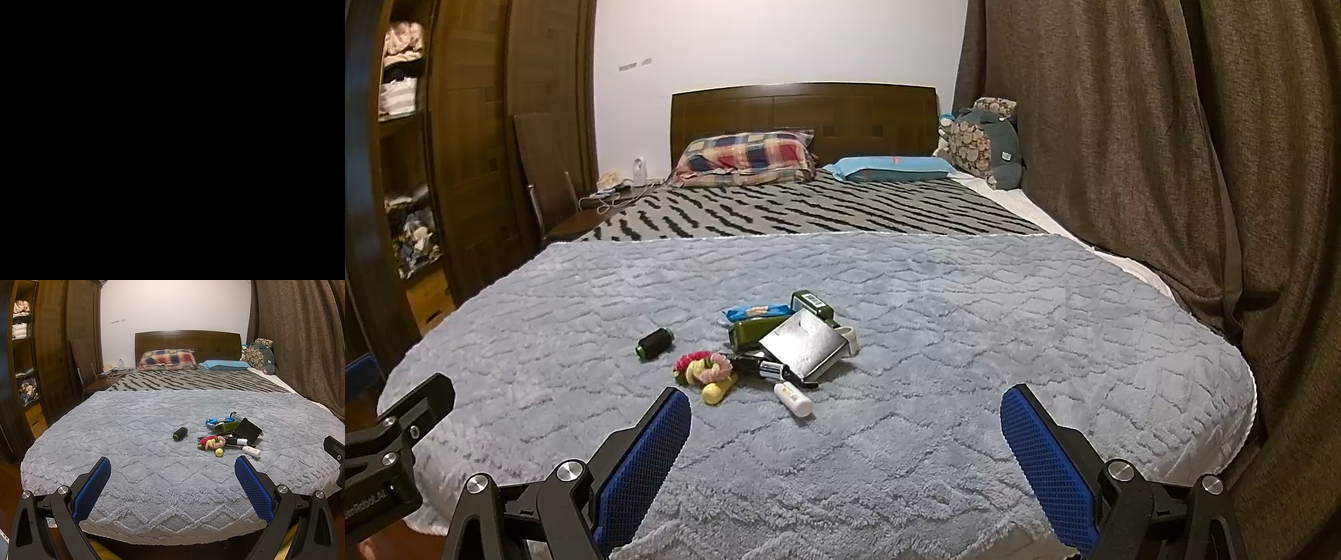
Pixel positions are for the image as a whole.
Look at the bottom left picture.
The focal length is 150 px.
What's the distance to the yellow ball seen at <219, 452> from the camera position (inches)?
Maybe 14.8 in.
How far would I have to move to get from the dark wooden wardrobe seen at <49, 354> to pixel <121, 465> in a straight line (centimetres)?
It's about 138.1 cm.
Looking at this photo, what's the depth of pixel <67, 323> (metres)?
Roughly 1.063 m from the viewpoint.
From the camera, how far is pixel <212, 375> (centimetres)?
Roughly 132.7 cm from the viewpoint.
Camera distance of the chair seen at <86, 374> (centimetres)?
149.9 cm, roughly.
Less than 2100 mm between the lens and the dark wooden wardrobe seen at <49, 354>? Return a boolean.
True
